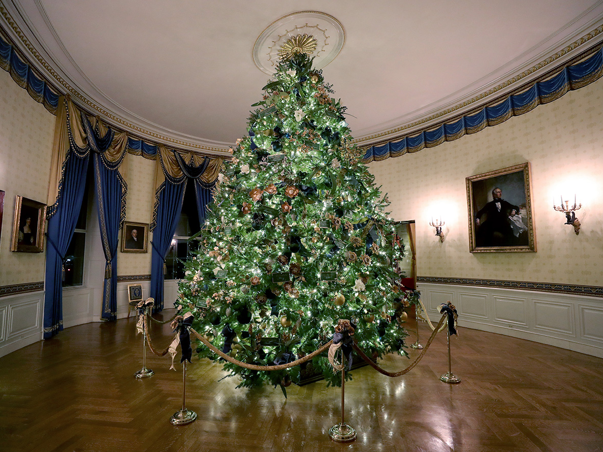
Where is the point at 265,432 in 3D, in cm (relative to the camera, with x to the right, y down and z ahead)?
(-29, 167, 255)

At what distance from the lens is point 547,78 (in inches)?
213

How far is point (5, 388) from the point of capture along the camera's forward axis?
3.33 meters

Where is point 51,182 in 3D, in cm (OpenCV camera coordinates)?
(-440, -77, 556)

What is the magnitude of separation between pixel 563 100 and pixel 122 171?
8847 mm

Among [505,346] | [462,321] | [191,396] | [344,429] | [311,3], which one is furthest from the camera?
[462,321]

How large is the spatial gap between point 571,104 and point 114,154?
884 centimetres

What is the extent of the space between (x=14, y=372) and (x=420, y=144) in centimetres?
826

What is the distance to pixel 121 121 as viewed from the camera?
24.1 ft

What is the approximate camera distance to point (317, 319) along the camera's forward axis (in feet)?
11.0

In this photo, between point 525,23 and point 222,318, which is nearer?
point 222,318

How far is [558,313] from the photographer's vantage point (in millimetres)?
5052

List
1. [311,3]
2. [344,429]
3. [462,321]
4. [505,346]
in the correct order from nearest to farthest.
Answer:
[344,429] → [311,3] → [505,346] → [462,321]

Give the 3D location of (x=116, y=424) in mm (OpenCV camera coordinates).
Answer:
(-1555, 1663, 2646)

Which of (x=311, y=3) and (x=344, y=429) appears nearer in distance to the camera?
(x=344, y=429)

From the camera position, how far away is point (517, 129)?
5.84 m

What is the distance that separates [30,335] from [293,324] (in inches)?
185

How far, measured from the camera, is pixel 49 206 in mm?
5558

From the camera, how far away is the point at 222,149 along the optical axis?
30.4ft

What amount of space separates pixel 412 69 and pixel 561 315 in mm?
4813

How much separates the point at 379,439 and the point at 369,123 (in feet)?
23.1

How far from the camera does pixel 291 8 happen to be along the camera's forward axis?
434 cm

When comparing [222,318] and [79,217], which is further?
[79,217]
